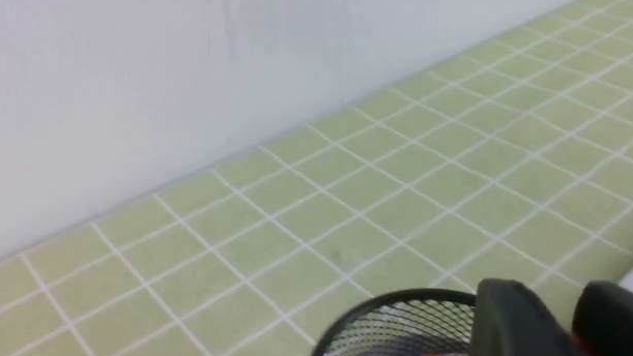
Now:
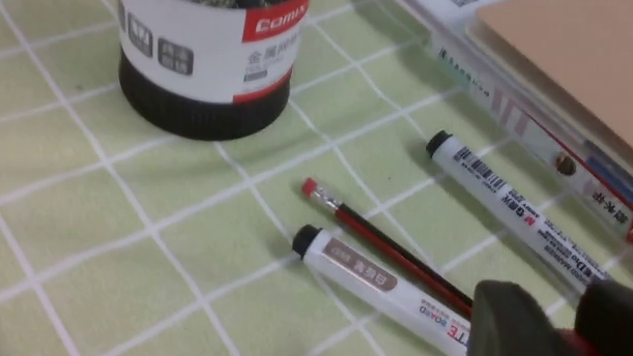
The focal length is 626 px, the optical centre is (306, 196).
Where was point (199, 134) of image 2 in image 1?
out of view
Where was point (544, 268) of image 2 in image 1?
out of view
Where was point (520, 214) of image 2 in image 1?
out of view
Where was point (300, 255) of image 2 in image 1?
out of view
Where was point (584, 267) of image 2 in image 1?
out of view
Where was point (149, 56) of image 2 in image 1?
out of view
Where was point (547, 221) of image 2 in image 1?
out of view
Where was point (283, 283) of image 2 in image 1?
out of view
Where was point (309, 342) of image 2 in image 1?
out of view
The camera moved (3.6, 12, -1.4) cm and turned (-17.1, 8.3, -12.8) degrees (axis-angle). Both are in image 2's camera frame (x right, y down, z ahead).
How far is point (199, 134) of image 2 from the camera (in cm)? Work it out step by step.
In image 1: out of view, so can't triangulate
Estimated depth ≈ 28.8 cm
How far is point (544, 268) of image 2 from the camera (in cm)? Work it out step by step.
In image 1: out of view, so can't triangulate
Estimated depth ≈ 28.8 cm
